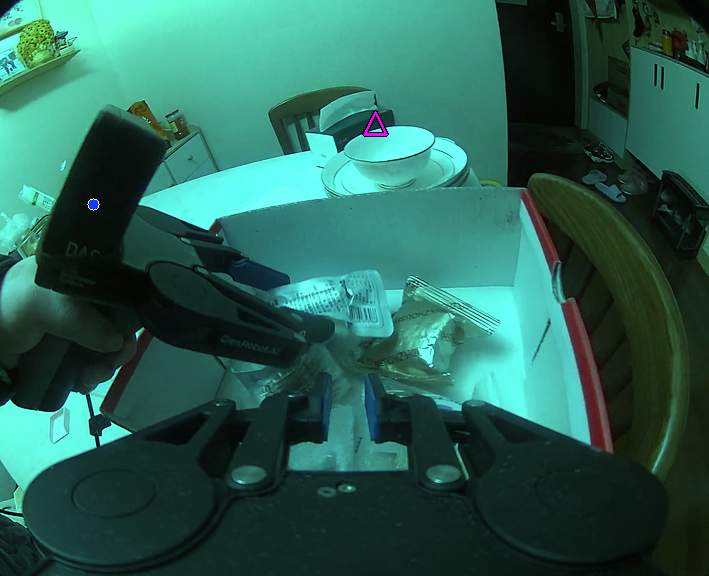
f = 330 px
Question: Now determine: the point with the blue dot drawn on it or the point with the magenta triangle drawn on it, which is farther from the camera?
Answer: The point with the magenta triangle drawn on it

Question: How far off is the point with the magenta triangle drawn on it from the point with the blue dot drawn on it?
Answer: 542 millimetres

